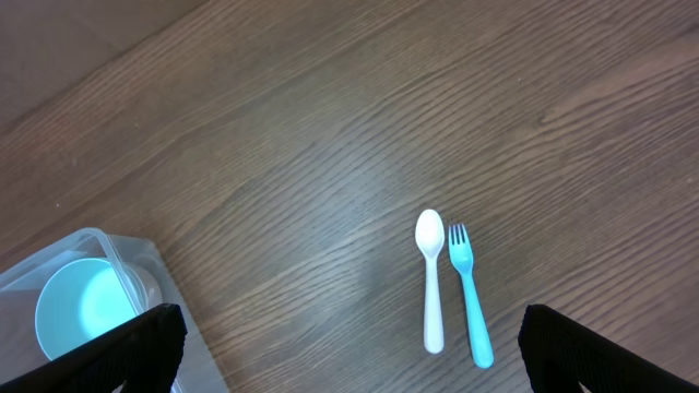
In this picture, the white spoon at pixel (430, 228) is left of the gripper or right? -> right
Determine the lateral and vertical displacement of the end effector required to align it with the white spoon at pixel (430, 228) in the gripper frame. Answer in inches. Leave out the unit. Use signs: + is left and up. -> [-3.7, -5.2]
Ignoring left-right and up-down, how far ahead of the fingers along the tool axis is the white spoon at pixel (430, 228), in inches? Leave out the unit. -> 11.1
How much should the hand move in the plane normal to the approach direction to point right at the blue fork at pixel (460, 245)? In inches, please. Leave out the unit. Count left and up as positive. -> [-5.0, -5.8]
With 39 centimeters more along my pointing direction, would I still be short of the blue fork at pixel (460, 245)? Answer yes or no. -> no
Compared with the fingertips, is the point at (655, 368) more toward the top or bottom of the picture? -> bottom
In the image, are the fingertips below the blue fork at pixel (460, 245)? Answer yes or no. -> yes
